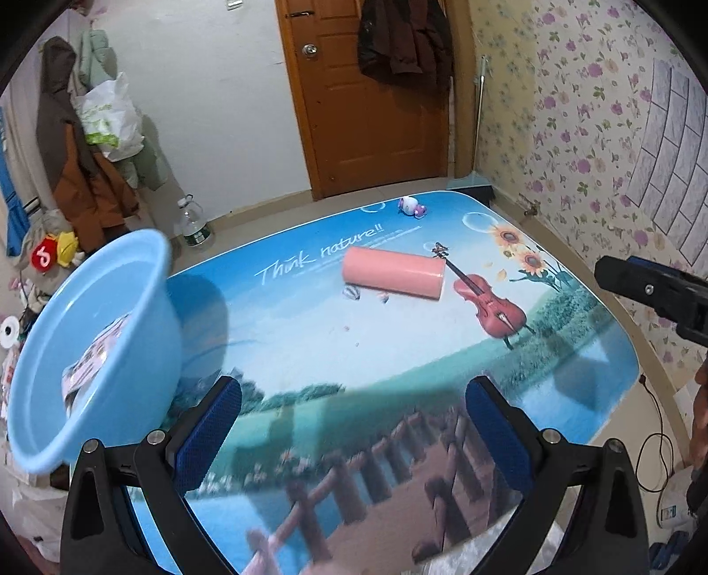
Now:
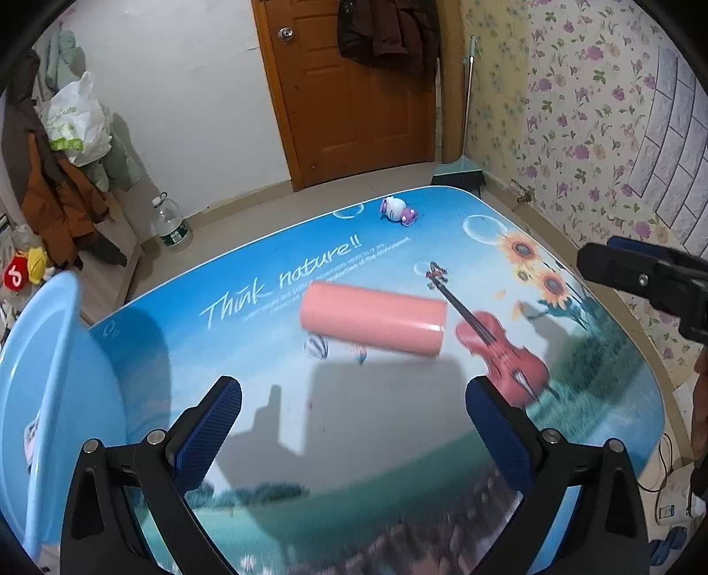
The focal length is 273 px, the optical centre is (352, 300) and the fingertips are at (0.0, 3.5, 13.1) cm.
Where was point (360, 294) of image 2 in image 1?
[386, 254]
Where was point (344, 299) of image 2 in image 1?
[374, 258]
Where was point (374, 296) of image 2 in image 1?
[396, 256]
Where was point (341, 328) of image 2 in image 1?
[372, 278]
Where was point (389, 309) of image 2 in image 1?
[406, 263]
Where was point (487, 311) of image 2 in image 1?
[478, 274]
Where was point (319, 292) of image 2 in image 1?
[356, 253]
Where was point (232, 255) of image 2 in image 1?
[279, 236]
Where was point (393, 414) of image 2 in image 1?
[408, 334]
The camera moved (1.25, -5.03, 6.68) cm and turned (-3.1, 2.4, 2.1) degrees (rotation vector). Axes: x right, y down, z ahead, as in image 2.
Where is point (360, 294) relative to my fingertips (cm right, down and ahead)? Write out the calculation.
In image 1: (386, 254)
Lens distortion: small
With the camera's turn undone = (386, 254) rotated by (3.1, -2.4, -2.1) degrees = (373, 238)
Parallax in y = 238 - 294 = -56 px
Pixels from centre = 238 - 300 = -62 px
Depth = (focal length · move down - pixels from centre · move ahead) / parallax = (273 · (-5.03) - (-62) · 6.68) / (-56) = (-1373.19 - (-414.16)) / (-56) = -959.03 / (-56) = 17.1 cm
Right of the camera = (x - centre x) · depth / focal length = (360 - 352) · 17.1 / 273 = 0.5 cm
Down from the camera = (y - centre y) · depth / focal length = (294 - 300) · 17.1 / 273 = -0.4 cm
Offset = (right, down, depth) - fingertips = (0.5, -0.4, 17.1) - (0.0, 3.5, 13.1) = (0.5, -3.9, 4.0) cm
Between the fingers? no
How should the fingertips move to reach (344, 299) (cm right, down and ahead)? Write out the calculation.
In image 1: (374, 258)
Lens distortion: small
With the camera's turn undone = (374, 258) rotated by (3.1, -2.4, -2.1) degrees = (361, 242)
Parallax in y = 242 - 299 = -57 px
Pixels from centre = 242 - 300 = -58 px
Depth = (focal length · move down - pixels from centre · move ahead) / parallax = (273 · (-5.03) - (-58) · 6.68) / (-57) = (-1373.19 - (-387.44)) / (-57) = -985.75 / (-57) = 17.3 cm
Right of the camera = (x - centre x) · depth / focal length = (344 - 352) · 17.3 / 273 = -0.5 cm
Down from the camera = (y - centre y) · depth / focal length = (299 - 300) · 17.3 / 273 = -0.1 cm
Offset = (right, down, depth) - fingertips = (-0.5, -0.1, 17.3) - (0.0, 3.5, 13.1) = (-0.5, -3.6, 4.2) cm
Between the fingers? no
